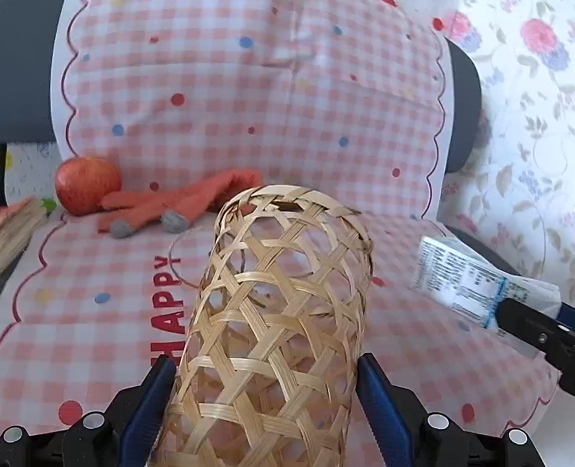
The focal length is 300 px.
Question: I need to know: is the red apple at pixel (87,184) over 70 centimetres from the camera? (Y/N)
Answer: N

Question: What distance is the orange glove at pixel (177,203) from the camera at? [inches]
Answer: Depth: 11.5 inches.

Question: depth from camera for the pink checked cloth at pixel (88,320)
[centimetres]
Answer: That's 16.5 centimetres.

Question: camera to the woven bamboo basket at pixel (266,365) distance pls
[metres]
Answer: It's roughly 0.079 metres from the lens.

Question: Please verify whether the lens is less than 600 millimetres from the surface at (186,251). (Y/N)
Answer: Y

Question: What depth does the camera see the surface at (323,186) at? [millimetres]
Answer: Looks like 433 millimetres.

